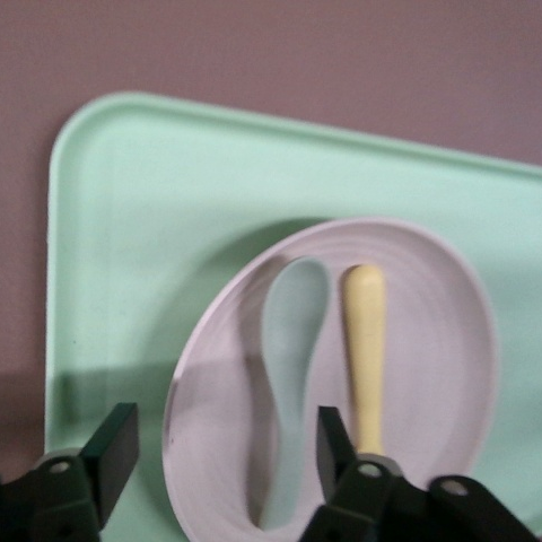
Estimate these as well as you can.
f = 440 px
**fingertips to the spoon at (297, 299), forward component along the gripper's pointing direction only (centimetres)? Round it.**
Roughly 5 centimetres.

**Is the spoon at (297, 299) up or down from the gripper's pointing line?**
You'd move up.

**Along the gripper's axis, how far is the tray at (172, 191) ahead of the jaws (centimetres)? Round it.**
4 centimetres or so.

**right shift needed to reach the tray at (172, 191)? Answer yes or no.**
no

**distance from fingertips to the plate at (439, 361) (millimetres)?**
It measures 154 millimetres.

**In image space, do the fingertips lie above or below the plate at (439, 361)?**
The fingertips appear below the plate at (439, 361) in the photo.

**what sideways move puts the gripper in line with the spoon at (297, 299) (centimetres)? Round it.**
3 centimetres right, more or less.

